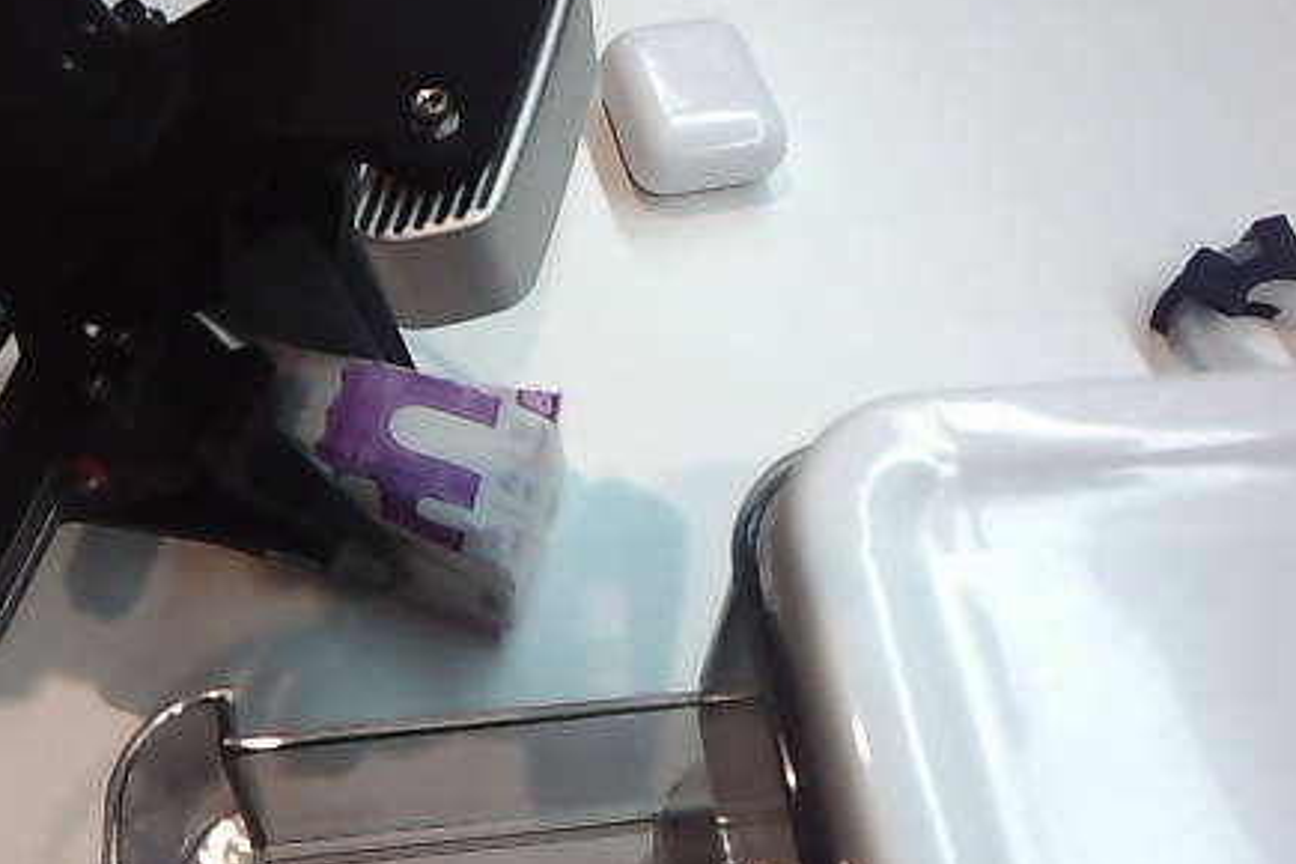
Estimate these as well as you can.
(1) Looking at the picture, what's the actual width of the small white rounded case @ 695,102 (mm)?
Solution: 45 millimeters
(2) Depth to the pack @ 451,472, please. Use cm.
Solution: 26 centimeters
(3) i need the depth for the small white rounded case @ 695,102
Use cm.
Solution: 37 centimeters
